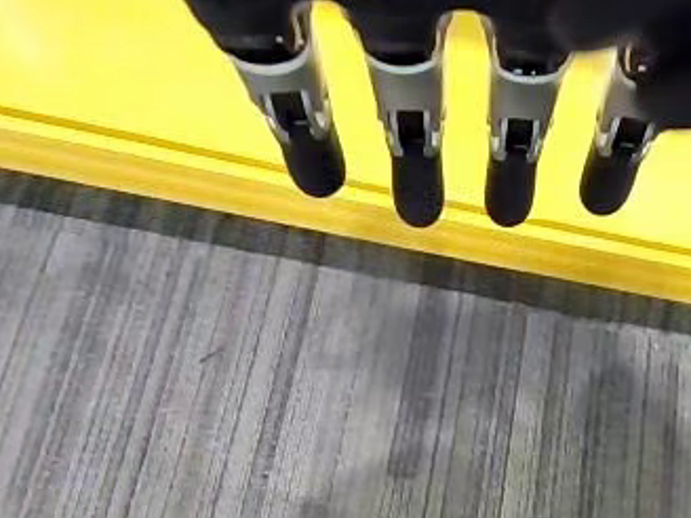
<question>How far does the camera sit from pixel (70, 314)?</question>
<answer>Depth: 65.3 centimeters.</answer>
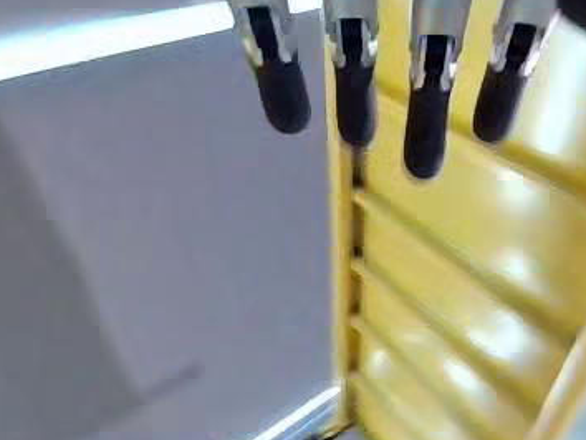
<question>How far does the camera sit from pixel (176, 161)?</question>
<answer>Depth: 98.4 centimeters.</answer>
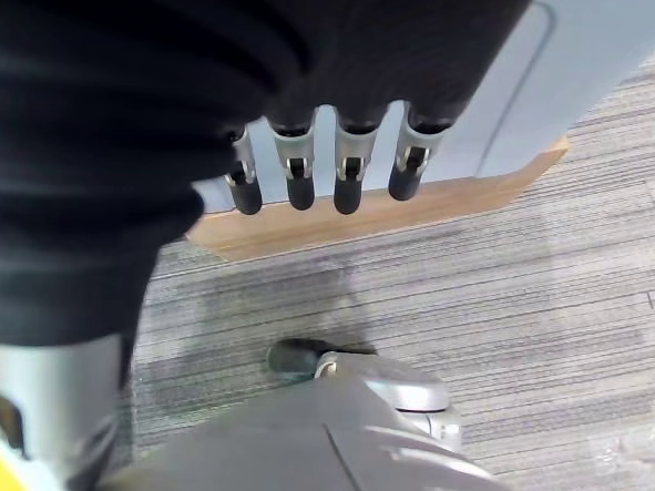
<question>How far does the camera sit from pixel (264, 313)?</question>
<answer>Depth: 59.2 centimeters.</answer>
